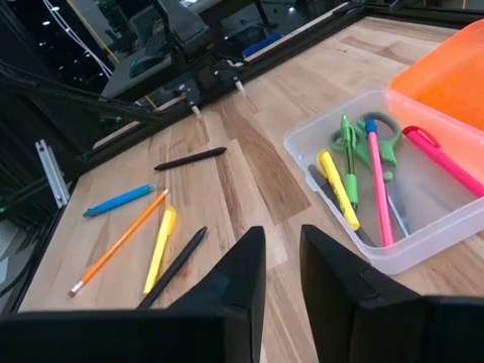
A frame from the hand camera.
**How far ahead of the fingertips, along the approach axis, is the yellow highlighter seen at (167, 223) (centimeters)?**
27.2

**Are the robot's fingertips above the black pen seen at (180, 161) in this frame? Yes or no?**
No.

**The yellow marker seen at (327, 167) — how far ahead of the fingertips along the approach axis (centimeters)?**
22.9

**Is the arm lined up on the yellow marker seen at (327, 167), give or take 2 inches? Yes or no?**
No.

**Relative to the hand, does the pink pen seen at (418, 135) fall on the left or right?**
right

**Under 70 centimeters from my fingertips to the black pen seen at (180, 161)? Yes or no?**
Yes.

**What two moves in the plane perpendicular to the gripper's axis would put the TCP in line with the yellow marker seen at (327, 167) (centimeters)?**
right: 7.1, down: 5.0

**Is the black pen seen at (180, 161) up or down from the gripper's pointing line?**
down

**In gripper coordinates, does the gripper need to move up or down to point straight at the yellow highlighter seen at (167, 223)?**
down

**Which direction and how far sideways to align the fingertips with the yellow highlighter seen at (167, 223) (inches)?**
left: 4.5

